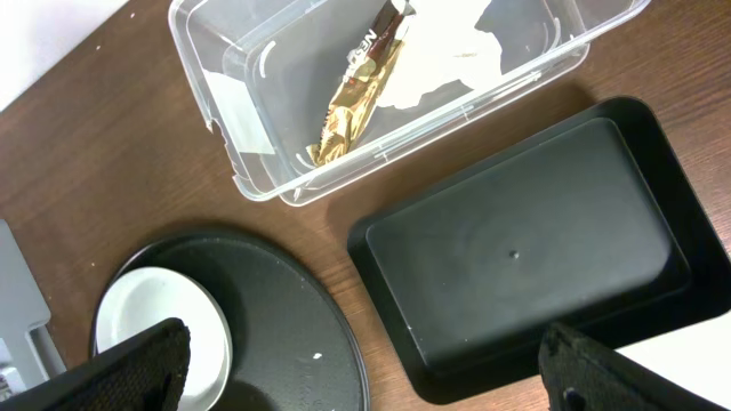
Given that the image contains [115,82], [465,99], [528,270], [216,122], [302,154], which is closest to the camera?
[465,99]

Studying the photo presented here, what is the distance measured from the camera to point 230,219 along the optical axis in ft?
1.384

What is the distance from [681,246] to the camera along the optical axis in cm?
30.9

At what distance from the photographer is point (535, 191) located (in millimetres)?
338

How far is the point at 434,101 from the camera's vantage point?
35.2cm

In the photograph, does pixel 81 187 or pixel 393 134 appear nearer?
pixel 393 134

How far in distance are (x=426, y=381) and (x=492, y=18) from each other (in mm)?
348

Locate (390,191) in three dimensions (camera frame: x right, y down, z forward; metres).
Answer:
(0.028, -0.013, 0.374)

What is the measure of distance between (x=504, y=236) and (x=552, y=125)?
110 millimetres

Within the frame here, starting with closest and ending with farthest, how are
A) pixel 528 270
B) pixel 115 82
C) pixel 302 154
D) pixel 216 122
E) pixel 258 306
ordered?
pixel 216 122 → pixel 528 270 → pixel 302 154 → pixel 258 306 → pixel 115 82

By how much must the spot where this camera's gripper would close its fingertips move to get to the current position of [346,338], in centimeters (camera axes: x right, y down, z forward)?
(-1.6, 10.6, 29.4)

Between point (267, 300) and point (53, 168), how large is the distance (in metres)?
0.348

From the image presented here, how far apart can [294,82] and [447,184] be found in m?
0.190

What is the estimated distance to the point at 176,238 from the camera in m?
0.427

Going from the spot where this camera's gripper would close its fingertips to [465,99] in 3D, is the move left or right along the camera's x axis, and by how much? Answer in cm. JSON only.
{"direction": "right", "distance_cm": 7.8}

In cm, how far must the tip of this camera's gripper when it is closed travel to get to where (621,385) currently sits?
5.5

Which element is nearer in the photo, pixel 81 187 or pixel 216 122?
pixel 216 122

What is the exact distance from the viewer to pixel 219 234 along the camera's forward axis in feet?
1.362

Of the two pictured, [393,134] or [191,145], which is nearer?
[393,134]

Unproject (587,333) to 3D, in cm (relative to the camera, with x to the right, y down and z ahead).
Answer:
(20.0, 11.5, 32.6)

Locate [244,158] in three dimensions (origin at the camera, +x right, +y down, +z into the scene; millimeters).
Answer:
(-98, -39, 311)

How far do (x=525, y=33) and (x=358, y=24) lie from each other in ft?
0.518

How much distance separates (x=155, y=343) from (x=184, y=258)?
1.286 ft

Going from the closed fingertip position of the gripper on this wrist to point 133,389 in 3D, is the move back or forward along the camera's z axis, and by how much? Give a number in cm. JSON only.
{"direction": "back", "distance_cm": 2.1}

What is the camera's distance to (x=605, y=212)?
1.063 ft

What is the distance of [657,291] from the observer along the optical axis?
12.52 inches

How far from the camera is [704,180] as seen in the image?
1.005 feet
